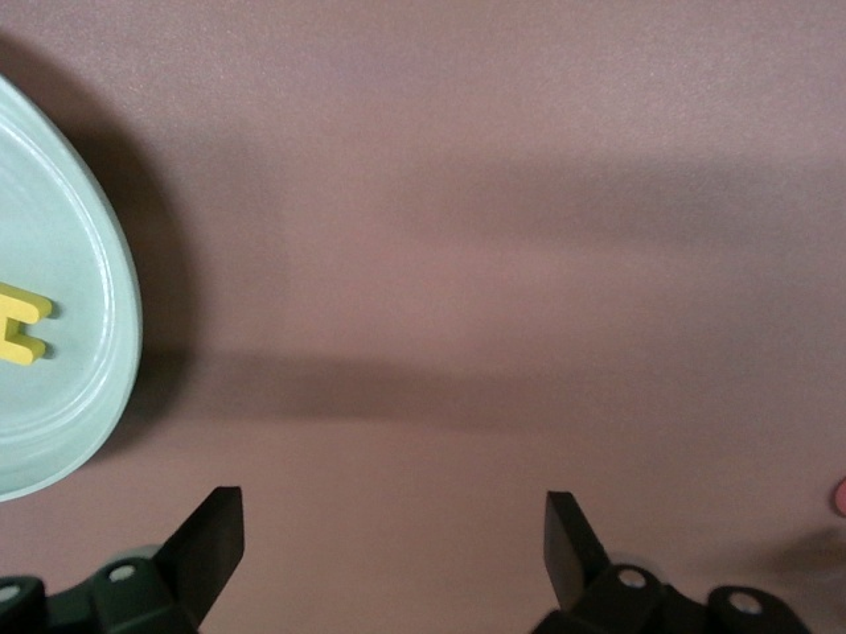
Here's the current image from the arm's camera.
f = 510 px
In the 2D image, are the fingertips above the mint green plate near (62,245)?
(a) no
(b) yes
a
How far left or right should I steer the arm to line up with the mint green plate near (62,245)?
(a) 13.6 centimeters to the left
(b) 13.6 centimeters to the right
a
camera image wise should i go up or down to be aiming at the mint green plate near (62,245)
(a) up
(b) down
a
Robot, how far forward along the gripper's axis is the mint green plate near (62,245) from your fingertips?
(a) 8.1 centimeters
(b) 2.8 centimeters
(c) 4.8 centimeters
c
